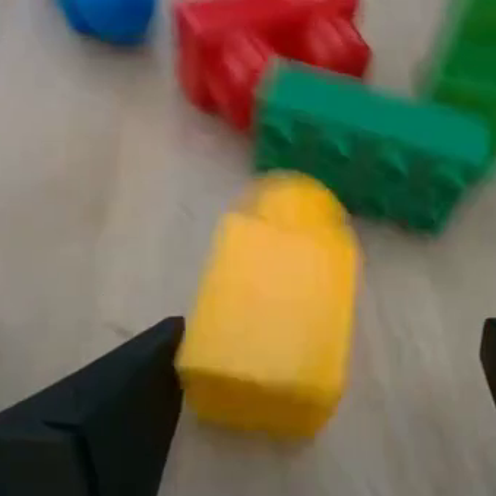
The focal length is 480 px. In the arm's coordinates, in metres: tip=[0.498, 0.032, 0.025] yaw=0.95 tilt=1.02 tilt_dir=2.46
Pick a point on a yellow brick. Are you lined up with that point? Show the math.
Yellow brick: pixel (268, 307)
Going straight down, the gripper lands at: (340, 337)
Error right in the picture: about -0.017 m
Error up in the picture: about -0.004 m
Picture right, in the arm's axes = (cos(yaw), sin(yaw)) = (cos(0.95), sin(0.95)) = (0.582, 0.813)
Picture up, in the arm's axes = (-sin(yaw), cos(yaw)) = (-0.813, 0.582)
Move = error right * picture right + error up * picture up = -0.017 * (0.582, 0.813) + (-0.004) * (-0.813, 0.582) = (-0.007, -0.016) m
Goal = tip + move = (0.498, 0.032) + (-0.007, -0.016) = (0.491, 0.016) m
Distance to move = sqrt((-0.007)^2 + (-0.016)^2) = 0.017 m
Lined up (within 0.02 m)? 0.017 < 0.02, so yes
